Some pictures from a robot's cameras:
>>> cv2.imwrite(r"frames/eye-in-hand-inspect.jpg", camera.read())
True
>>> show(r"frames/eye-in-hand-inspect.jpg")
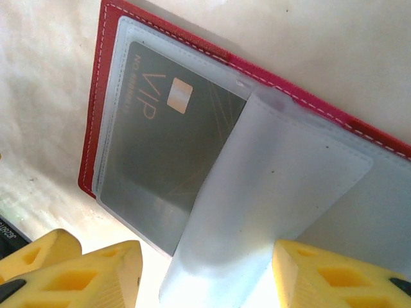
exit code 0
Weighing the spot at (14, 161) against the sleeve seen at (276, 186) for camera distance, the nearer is the sleeve seen at (276, 186).
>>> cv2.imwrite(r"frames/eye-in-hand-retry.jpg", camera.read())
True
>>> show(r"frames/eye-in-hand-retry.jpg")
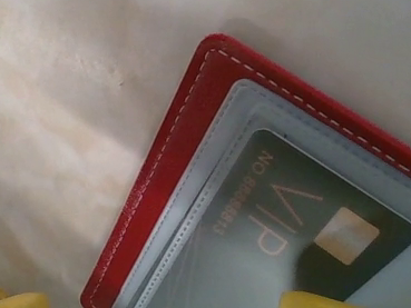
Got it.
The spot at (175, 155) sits 0.112 m from the camera.
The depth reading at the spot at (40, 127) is 0.136 m.
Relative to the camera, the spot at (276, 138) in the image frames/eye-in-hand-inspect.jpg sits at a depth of 0.076 m.
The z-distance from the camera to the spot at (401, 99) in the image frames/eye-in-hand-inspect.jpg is 0.069 m.
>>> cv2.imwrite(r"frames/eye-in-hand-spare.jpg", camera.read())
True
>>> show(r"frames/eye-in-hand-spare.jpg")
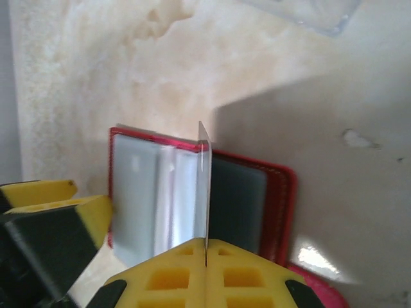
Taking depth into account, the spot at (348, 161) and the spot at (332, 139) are 0.009 m apart.
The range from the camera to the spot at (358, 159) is 0.085 m.
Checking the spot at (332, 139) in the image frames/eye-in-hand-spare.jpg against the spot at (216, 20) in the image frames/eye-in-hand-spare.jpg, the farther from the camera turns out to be the spot at (216, 20) in the image frames/eye-in-hand-spare.jpg.
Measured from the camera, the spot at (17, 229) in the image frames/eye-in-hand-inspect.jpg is 0.242 m away.
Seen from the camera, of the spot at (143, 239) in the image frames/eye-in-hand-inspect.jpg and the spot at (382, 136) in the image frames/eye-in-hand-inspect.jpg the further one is the spot at (143, 239) in the image frames/eye-in-hand-inspect.jpg.
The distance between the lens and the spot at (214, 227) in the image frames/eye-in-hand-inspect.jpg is 0.095 m.
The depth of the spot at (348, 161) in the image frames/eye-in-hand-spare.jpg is 0.087 m.
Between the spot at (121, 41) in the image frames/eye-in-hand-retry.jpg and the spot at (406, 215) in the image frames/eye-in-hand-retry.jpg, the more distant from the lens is the spot at (121, 41) in the image frames/eye-in-hand-retry.jpg.
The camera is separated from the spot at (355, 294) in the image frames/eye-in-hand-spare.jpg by 0.088 m.
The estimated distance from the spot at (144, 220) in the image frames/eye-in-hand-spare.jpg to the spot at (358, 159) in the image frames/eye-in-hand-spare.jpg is 0.131 m.
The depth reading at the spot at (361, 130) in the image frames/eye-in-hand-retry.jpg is 0.089 m.
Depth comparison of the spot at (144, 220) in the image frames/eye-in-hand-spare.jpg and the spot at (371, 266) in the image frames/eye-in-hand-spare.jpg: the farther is the spot at (144, 220) in the image frames/eye-in-hand-spare.jpg.
